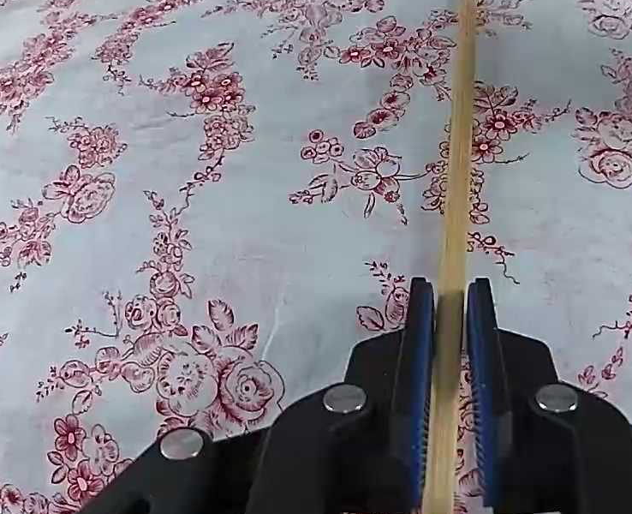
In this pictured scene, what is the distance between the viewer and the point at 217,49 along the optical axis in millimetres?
193

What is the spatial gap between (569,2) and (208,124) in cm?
15.7

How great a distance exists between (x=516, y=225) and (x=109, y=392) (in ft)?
0.398

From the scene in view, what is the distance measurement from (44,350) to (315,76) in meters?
0.128

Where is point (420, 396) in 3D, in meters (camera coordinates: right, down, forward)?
(0.016, 0.023, 0.082)

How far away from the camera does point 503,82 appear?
0.551ft

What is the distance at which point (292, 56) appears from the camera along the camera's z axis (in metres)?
0.185

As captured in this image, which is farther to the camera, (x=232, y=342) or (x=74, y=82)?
(x=74, y=82)

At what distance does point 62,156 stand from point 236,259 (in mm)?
84

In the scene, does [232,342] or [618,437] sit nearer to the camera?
[618,437]

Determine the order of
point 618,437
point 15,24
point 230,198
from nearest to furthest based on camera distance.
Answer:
1. point 618,437
2. point 230,198
3. point 15,24

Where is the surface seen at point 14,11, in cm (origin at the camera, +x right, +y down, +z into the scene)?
(-17.5, -11.9, 23.4)

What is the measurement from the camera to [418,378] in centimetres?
8.6

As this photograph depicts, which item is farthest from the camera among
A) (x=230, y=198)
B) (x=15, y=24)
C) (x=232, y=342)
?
(x=15, y=24)

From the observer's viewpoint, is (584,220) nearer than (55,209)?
Yes

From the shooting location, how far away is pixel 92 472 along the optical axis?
120mm

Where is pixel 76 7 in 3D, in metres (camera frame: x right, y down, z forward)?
(-0.128, -0.115, 0.226)

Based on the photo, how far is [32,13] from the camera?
0.754ft

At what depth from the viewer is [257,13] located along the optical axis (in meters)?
0.201

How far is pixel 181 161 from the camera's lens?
0.548 feet

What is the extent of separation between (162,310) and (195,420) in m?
0.032

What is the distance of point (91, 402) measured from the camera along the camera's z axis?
130 millimetres
